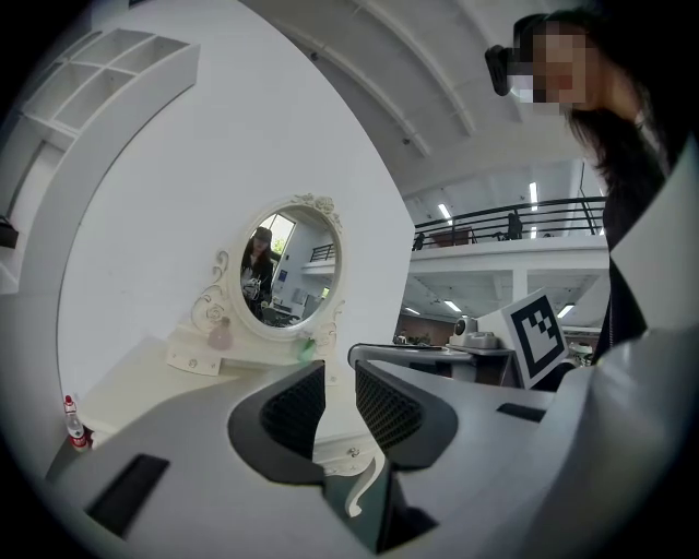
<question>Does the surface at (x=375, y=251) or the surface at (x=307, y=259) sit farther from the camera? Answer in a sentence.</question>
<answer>Comparing the surface at (x=375, y=251) with the surface at (x=307, y=259), the object at greater depth is the surface at (x=375, y=251).</answer>
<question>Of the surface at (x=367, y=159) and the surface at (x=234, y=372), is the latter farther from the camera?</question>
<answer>No</answer>
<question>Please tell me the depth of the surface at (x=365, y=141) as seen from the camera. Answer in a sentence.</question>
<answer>Relative to the camera, the surface at (x=365, y=141) sits at a depth of 102.0cm.</answer>
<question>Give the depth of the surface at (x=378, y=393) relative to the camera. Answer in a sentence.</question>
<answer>In camera coordinates, the surface at (x=378, y=393) has a depth of 8.2cm.</answer>
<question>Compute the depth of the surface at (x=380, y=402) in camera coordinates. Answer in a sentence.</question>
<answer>Seen from the camera, the surface at (x=380, y=402) lies at a depth of 7.9cm.</answer>
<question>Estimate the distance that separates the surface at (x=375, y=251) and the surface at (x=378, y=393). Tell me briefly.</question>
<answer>Straight-line distance, the surface at (x=375, y=251) to the surface at (x=378, y=393): 97.4cm.</answer>
